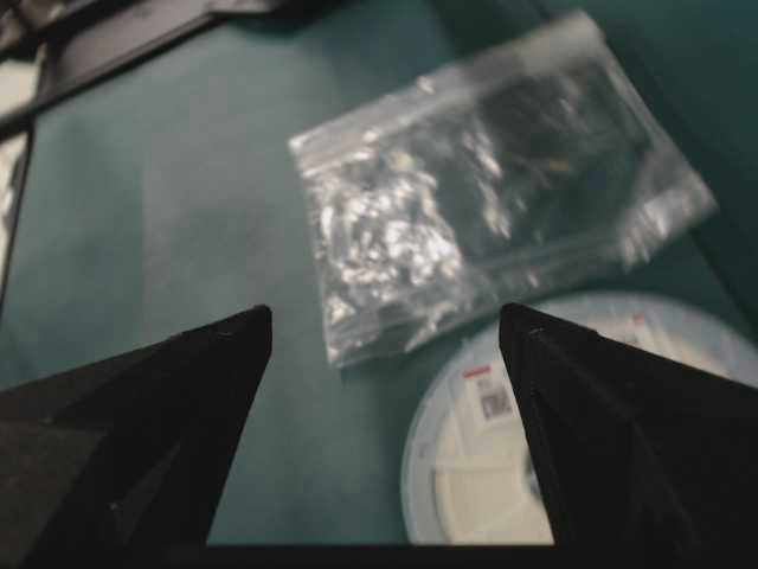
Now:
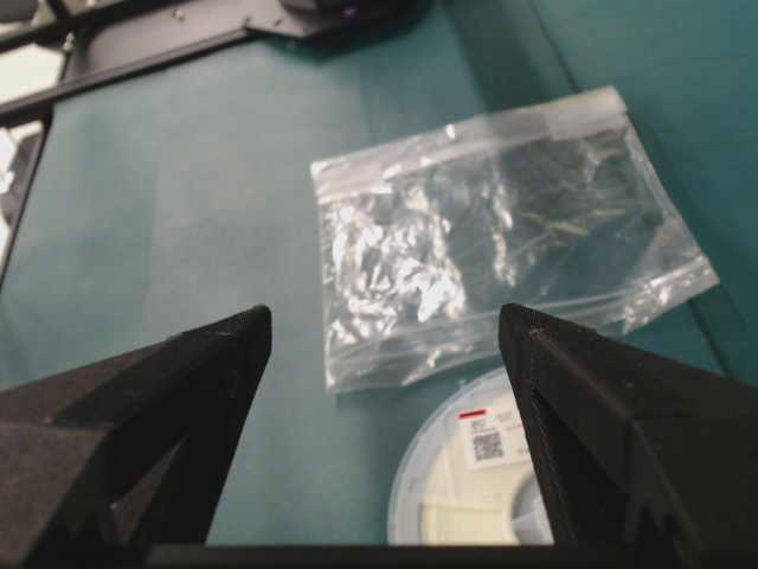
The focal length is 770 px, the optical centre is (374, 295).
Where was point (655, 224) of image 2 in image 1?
[645, 152]
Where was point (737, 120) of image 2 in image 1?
[721, 30]
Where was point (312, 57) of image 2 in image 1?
[279, 32]
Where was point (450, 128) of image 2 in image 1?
[424, 82]
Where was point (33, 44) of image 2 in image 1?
[9, 60]
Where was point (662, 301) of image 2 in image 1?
[660, 230]
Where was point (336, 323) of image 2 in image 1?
[333, 296]
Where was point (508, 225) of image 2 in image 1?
[495, 173]
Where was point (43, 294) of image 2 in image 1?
[43, 307]
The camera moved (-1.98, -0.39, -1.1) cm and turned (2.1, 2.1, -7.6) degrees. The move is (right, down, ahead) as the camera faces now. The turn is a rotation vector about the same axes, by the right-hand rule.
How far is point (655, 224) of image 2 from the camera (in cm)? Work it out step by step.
Same point in image 1: (645, 152)
Lens distortion: small
Corrected for the turn = (645, 152) rotated by (-2.1, -2.1, 7.6) degrees = (627, 217)
Disparity in x = 627 − 655 = -28 px
Pixels from centre = 627 − 374 = 253 px
Depth = (focal length × move right − pixels from centre × move ahead) / disparity = (770 × (-1.98) − 253 × (-1.1)) / (-28) = (-1524.6 − (-278.3)) / (-28) = -1246.3 / (-28) = 44.5 cm
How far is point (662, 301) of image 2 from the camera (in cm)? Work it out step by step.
Same point in image 1: (660, 230)
Lens distortion: small
Corrected for the turn = (660, 230) rotated by (-2.1, -2.1, 7.6) degrees = (632, 295)
Disparity in x = 632 − 662 = -30 px
Pixels from centre = 632 − 374 = 258 px
Depth = (focal length × move right − pixels from centre × move ahead) / disparity = (770 × (-1.98) − 258 × (-1.1)) / (-30) = (-1524.6 − (-283.8)) / (-30) = -1240.8 / (-30) = 41.4 cm
